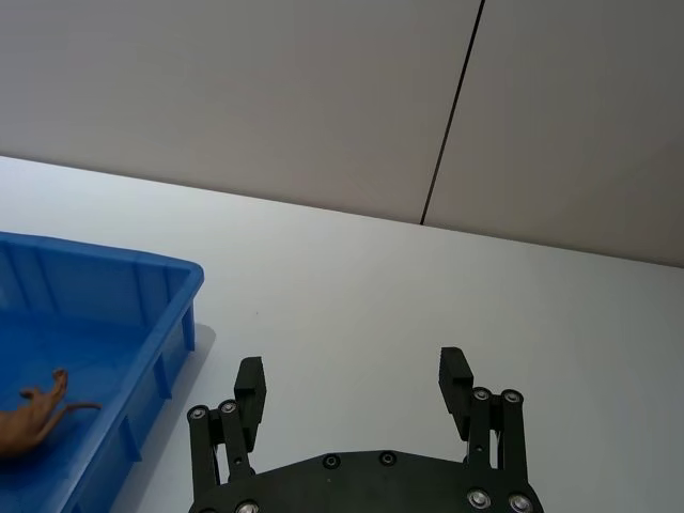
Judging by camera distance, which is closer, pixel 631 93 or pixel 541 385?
pixel 541 385

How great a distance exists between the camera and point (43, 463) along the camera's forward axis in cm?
25.1

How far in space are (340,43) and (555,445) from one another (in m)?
0.421

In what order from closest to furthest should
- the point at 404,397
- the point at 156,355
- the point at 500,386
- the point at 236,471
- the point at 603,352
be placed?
the point at 236,471 < the point at 156,355 < the point at 404,397 < the point at 500,386 < the point at 603,352

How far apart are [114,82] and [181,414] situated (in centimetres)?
40.0

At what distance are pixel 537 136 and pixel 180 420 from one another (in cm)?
46.2

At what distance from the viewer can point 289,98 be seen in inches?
18.96

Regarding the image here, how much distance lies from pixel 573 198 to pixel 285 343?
40.4 centimetres

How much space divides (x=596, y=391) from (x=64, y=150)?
0.656 meters

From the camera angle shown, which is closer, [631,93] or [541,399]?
[541,399]

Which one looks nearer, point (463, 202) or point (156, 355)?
point (156, 355)

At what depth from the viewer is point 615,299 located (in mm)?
466

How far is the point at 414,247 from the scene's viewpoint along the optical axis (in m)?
0.498

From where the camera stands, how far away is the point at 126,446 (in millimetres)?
240

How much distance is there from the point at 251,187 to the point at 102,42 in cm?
22.7

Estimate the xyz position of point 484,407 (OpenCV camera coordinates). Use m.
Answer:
(0.050, 0.052, 0.144)

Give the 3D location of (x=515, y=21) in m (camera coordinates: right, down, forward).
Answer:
(0.176, -0.236, 0.418)

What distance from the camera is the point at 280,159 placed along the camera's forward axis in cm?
52.8

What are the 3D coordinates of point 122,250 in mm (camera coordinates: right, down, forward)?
(-164, -5, 315)

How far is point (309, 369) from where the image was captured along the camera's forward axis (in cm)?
33.7

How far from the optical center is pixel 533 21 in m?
0.416

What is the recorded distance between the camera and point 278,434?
0.946ft

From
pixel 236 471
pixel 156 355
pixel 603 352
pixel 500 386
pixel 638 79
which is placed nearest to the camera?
pixel 236 471
